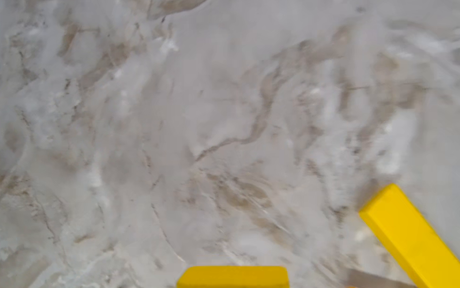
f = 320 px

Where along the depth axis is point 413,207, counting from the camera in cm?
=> Roughly 22 centimetres
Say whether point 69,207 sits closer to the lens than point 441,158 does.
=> Yes
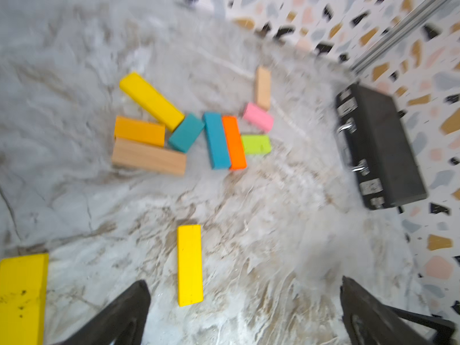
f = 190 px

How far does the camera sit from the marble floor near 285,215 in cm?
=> Roughly 36 centimetres
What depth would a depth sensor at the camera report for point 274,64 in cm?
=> Roughly 49 centimetres
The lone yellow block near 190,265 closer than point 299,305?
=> Yes
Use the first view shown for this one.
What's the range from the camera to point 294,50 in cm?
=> Roughly 27 centimetres
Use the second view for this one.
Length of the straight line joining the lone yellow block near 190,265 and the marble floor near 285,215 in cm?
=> Roughly 19 centimetres
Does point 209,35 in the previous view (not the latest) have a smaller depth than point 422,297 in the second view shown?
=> Yes
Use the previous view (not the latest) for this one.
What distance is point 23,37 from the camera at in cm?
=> Roughly 24 centimetres
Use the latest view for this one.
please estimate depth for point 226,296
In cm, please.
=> Roughly 28 centimetres
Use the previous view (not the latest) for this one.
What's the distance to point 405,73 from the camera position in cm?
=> Roughly 27 centimetres
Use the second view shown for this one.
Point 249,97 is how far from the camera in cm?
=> Roughly 42 centimetres
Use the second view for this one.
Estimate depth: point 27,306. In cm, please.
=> Roughly 19 centimetres
